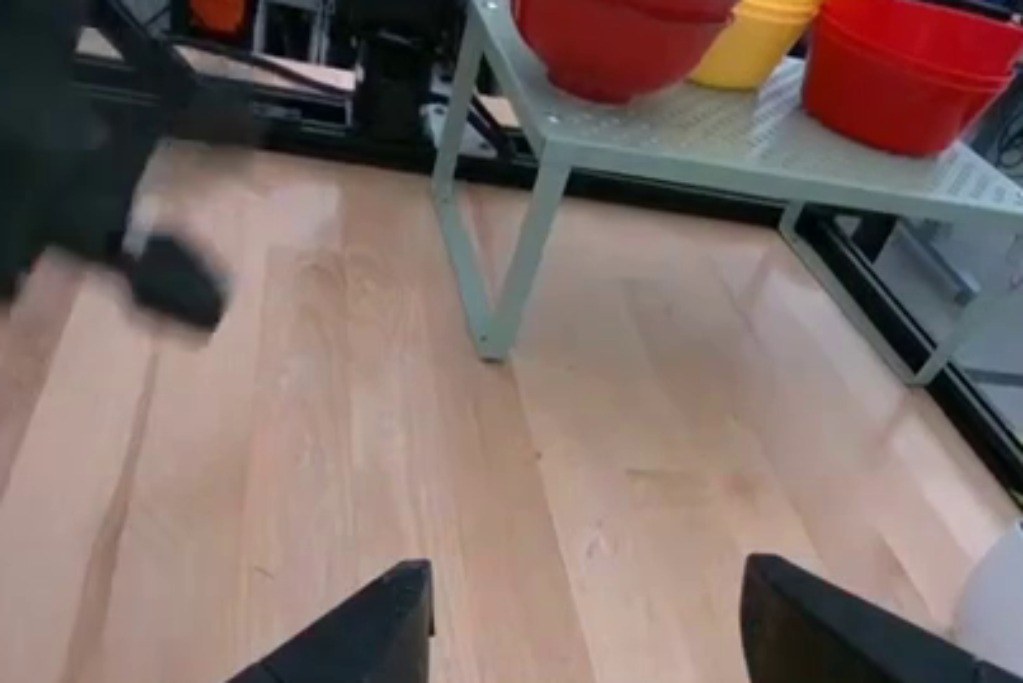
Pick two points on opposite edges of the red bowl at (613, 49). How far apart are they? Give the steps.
True span ≈ 8.7 cm
Edges: (521, 31), (692, 66)
Span in pixels = √((692 - 521)² + (66 - 31)²) = 175 px
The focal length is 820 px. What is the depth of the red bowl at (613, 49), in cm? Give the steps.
Depth = focal length · true span / span in pixels = 820 · 8.7 / 175 = 40.8 cm
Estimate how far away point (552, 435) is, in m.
0.433
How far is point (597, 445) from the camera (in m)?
0.436
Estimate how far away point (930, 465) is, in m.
0.496
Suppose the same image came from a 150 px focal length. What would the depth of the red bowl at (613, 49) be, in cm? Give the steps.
Depth = focal length · true span / span in pixels = 150 · 8.7 / 175 = 7.5 cm
